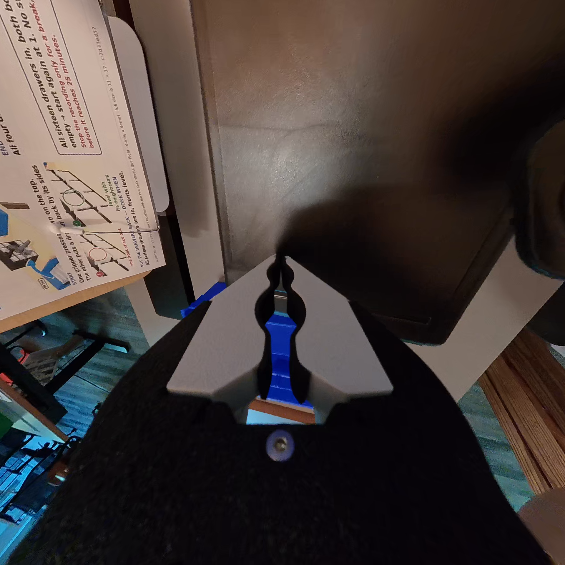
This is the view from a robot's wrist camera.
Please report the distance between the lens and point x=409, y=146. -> 105 mm
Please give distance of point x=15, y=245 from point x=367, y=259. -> 316 mm
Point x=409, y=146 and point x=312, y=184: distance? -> 45 mm
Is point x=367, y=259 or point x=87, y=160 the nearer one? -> Point x=367, y=259
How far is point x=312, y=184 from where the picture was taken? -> 123 mm
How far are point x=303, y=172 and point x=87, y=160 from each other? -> 238 mm
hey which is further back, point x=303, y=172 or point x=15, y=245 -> Point x=15, y=245
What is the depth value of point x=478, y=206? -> 111 mm
